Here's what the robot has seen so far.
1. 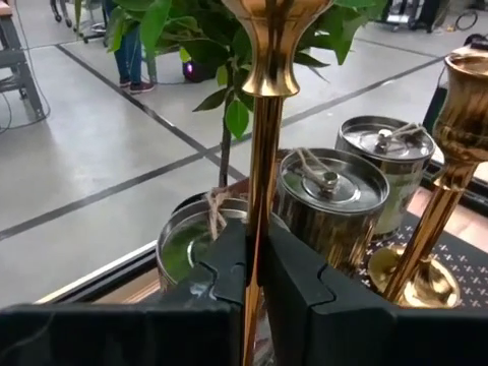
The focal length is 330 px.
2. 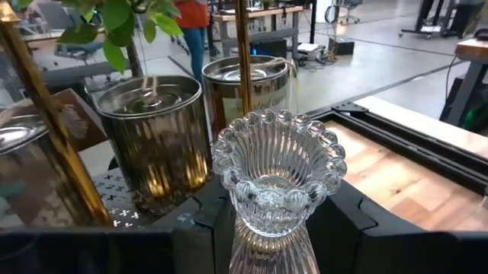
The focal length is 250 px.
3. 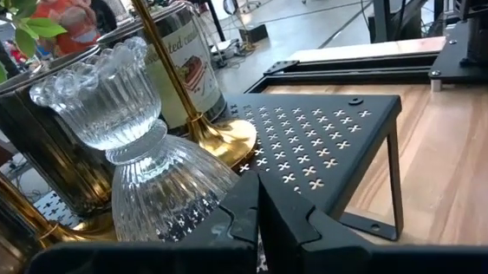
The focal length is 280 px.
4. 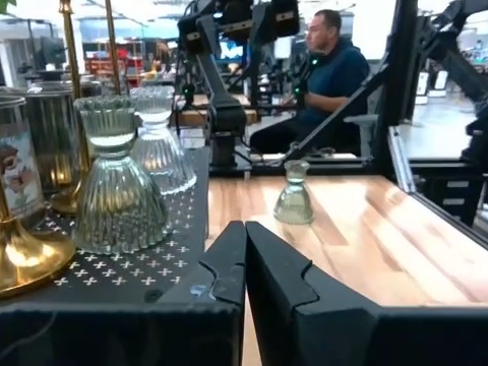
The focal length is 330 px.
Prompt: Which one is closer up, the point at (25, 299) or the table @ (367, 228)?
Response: point at (25, 299)

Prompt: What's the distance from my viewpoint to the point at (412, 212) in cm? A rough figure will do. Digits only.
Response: 58

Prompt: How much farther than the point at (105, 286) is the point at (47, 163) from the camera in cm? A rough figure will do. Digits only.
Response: 11

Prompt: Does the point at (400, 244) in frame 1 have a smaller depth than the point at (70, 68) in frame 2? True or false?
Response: true

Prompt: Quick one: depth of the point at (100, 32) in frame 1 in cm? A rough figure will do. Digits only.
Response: 452

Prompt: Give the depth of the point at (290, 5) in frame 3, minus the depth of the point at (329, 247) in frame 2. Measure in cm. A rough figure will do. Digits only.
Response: 382

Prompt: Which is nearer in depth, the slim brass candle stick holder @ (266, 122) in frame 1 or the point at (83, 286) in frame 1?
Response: slim brass candle stick holder @ (266, 122) in frame 1

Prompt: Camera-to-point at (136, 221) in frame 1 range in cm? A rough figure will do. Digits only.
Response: 178

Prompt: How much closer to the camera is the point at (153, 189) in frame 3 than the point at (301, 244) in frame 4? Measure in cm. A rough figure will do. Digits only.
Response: 34

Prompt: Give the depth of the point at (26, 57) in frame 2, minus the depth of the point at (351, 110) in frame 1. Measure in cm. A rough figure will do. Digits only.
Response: -248

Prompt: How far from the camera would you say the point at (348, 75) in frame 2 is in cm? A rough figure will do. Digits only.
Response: 261

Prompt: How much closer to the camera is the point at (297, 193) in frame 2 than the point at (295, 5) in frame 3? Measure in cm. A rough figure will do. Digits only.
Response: 377

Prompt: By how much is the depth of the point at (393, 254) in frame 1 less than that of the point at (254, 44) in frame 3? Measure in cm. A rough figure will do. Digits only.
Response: 304

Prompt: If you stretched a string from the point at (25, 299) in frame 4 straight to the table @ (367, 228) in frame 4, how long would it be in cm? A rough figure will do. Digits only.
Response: 47

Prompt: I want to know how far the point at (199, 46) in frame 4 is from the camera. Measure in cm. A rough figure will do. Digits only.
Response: 55

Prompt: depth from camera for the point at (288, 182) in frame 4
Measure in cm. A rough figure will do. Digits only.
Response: 57

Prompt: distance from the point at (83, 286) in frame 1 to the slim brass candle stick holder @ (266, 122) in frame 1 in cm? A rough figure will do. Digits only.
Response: 41

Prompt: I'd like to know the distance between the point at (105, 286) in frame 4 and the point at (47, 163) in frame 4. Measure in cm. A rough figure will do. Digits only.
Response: 17

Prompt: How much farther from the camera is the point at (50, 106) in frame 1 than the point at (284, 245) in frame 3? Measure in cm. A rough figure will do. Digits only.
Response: 284

